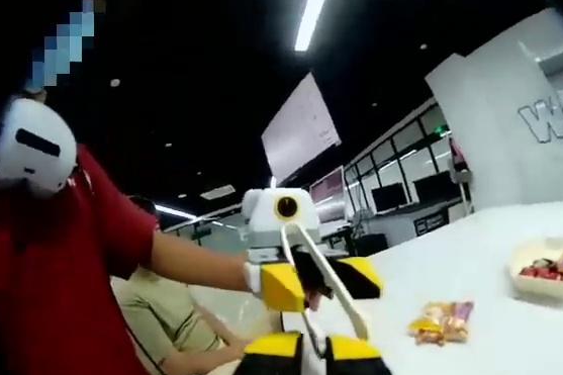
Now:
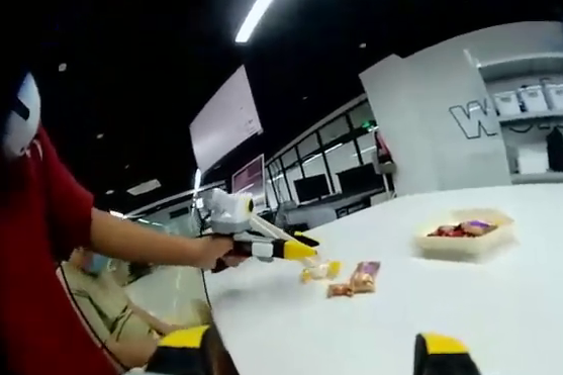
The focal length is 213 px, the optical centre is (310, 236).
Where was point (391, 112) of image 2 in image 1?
[462, 116]
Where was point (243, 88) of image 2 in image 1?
[313, 96]
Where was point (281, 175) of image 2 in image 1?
[357, 182]
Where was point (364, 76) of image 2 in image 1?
[430, 78]
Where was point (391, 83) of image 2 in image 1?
[458, 84]
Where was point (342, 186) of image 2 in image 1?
[419, 195]
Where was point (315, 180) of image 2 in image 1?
[392, 189]
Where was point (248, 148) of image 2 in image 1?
[325, 159]
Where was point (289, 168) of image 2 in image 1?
[365, 175]
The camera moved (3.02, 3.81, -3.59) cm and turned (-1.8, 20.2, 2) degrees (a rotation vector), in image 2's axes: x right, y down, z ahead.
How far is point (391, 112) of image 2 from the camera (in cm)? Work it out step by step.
Match in image 1: (462, 116)
Lens distortion: too large to triangulate
Depth by eye ≈ 225.5 cm
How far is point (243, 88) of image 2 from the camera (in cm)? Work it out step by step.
Match in image 1: (313, 96)
Lens distortion: too large to triangulate
Depth by eye ≈ 66.8 cm
